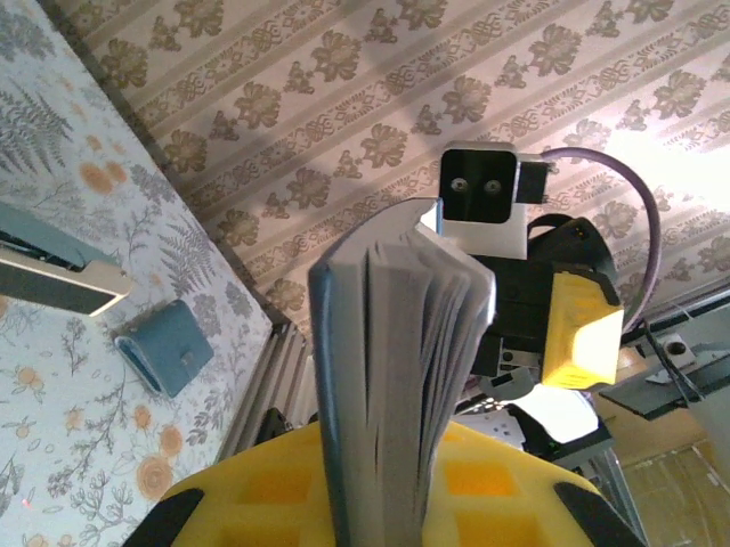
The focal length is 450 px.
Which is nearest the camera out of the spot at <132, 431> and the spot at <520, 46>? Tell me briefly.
The spot at <132, 431>, I think.
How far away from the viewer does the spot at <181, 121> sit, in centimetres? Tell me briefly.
The camera is 66.0 cm from the spot at <181, 121>.
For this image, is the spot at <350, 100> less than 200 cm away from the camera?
Yes.
